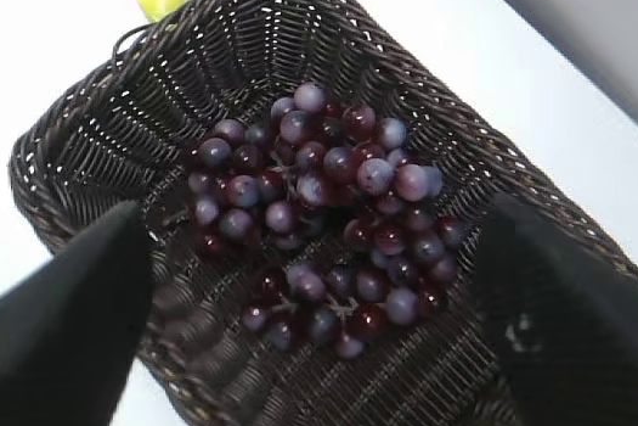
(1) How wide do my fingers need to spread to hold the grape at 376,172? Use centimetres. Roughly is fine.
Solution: 2 cm
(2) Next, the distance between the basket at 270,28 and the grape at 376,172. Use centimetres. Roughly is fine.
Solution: 11 cm
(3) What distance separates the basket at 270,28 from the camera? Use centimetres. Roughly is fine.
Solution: 35 cm
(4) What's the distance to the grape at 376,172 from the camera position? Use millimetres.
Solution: 296 mm
